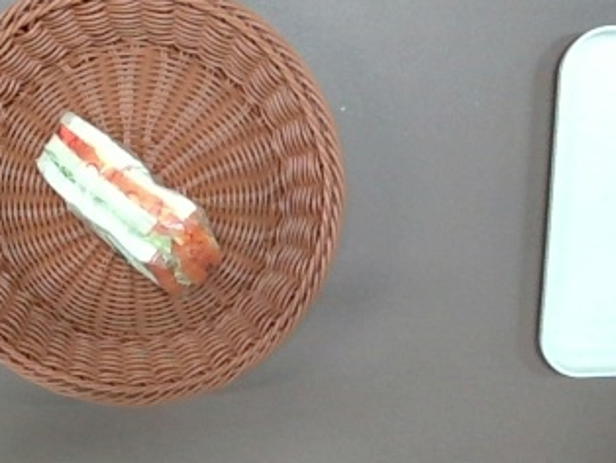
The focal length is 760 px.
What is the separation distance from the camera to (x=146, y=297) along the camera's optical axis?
1.844 feet

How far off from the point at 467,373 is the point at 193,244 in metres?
0.278

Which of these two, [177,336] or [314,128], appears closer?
[314,128]

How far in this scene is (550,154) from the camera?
61.2 cm

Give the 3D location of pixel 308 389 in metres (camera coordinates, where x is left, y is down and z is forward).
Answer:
(0.000, 0.126, 0.605)

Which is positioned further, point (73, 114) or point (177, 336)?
point (177, 336)

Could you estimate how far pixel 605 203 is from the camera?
0.623 meters

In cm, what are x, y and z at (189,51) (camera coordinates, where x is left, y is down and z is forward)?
(8.5, -12.7, 54.4)

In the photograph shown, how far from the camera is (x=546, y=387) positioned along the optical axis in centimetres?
63.8

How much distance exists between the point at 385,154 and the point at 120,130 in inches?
7.78

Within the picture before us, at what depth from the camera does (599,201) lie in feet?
2.039

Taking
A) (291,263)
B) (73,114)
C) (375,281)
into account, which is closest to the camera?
(73,114)

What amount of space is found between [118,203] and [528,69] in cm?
32.4

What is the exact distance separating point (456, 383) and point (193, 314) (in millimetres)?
219

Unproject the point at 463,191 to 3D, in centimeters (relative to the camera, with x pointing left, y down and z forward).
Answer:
(-11.5, -2.9, 60.5)

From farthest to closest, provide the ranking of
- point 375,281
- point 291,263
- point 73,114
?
point 375,281 > point 291,263 > point 73,114

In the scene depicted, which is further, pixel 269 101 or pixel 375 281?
pixel 375 281

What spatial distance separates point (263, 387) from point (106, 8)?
304mm

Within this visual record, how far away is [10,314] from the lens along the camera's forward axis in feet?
1.727

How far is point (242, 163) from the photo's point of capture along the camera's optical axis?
0.561 m

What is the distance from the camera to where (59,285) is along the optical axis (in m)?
0.551

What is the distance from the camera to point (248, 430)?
1.971 feet

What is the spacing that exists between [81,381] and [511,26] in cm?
40.4
